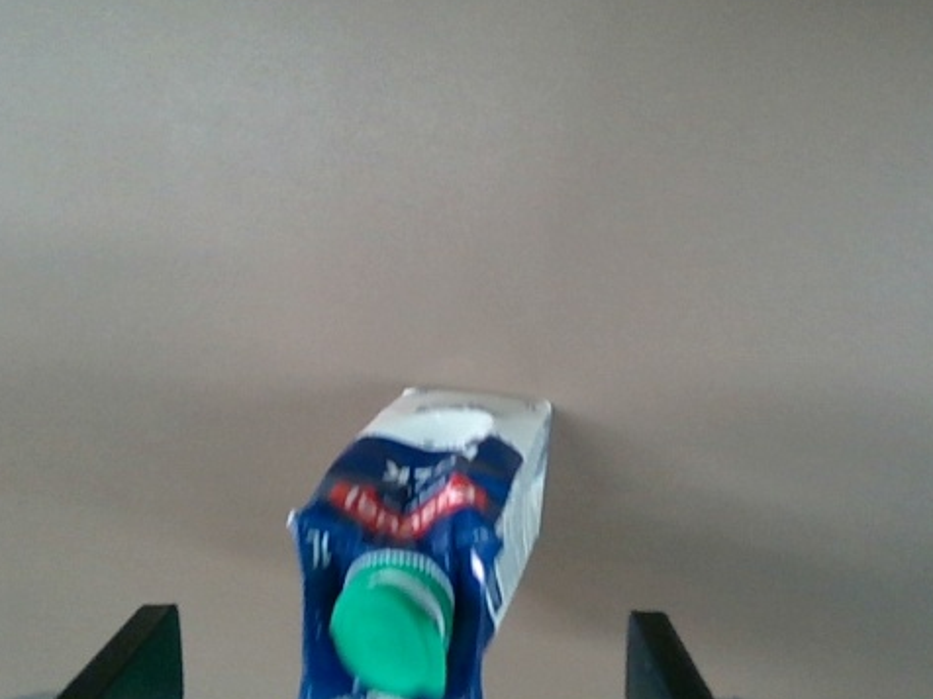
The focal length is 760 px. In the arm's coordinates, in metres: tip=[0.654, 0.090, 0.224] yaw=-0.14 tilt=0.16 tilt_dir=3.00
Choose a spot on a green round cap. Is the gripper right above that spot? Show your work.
Green round cap: pixel (392, 605)
Spot straight below the gripper: (440, 566)
Gap right in the picture ≈ -0.009 m
Gap up in the picture ≈ -0.005 m
Picture right, in the arm's axes = (cos(yaw), sin(yaw)) = (cos(-0.14), sin(-0.14)) = (0.990, -0.140)
Picture up, in the arm's axes = (-sin(yaw), cos(yaw)) = (0.140, 0.990)
Move = gap right × picture right + gap up × picture up = -0.009 × (0.990, -0.140) + (-0.005) × (0.140, 0.990) = (-0.010, -0.004) m
Target = tip + move = (0.654, 0.090) + (-0.010, -0.004) = (0.644, 0.086) m
Length of the move = √((-0.010)² + (-0.004)²) = 0.011 m
Lined up (within 0.02 m)? 0.011 < 0.02, so yes
